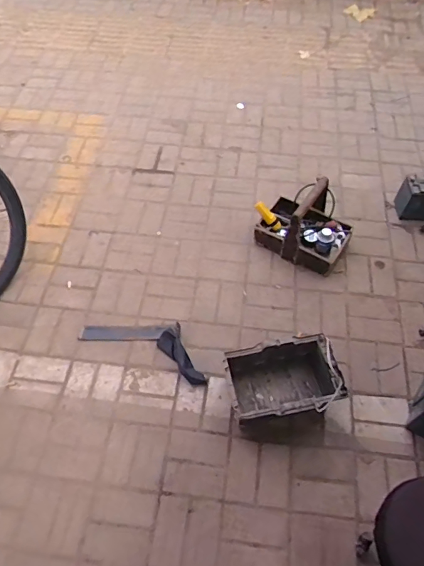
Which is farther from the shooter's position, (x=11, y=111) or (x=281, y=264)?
(x=11, y=111)

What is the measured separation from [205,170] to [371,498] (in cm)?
145.5

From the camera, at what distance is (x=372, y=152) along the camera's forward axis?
6.390 ft

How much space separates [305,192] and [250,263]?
1.141 ft

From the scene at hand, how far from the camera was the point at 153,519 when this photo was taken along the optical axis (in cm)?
128.1

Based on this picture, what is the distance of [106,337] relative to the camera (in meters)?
1.597

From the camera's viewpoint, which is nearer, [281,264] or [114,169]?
[281,264]

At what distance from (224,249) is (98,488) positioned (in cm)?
97.5

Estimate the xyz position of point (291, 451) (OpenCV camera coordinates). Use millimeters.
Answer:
(253, 532, 1388)

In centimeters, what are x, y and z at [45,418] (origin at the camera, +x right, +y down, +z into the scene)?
(-55.0, 44.8, 145.0)

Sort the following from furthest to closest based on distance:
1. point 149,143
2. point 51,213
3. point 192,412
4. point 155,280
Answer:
point 149,143 > point 51,213 > point 155,280 > point 192,412

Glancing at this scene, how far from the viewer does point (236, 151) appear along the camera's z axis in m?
2.089

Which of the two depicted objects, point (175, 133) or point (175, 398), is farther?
point (175, 133)

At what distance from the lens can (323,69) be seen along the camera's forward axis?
2.335m

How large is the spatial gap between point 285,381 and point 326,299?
38.0cm

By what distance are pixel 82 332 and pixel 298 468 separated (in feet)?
2.868

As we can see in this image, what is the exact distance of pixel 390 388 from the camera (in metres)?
1.501

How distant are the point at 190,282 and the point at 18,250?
680 mm

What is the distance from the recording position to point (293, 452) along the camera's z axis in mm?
1387

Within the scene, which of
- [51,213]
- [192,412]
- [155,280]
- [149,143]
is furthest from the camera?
[149,143]

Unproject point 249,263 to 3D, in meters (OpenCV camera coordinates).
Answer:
(0.152, -0.079, 1.758)

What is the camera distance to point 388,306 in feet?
5.390

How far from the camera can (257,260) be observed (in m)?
1.760
